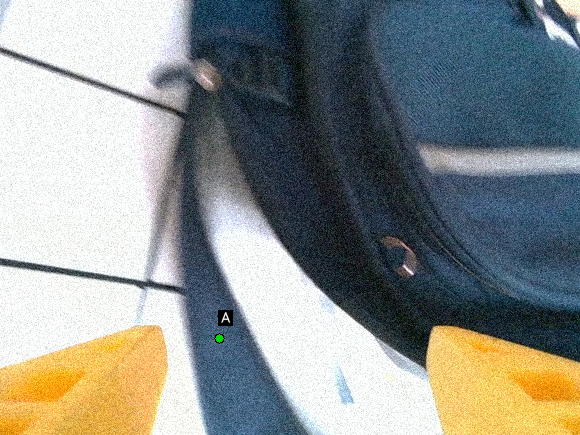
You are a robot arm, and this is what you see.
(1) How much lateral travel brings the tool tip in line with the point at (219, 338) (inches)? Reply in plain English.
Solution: Seen from the wrist camera, the point at (219, 338) is offset from the fingertips by 1.4 in left.
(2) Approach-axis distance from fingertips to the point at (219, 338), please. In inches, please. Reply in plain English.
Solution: In the gripper's forward direction, the gap from the tips to the point at (219, 338) measures 2.8 in.
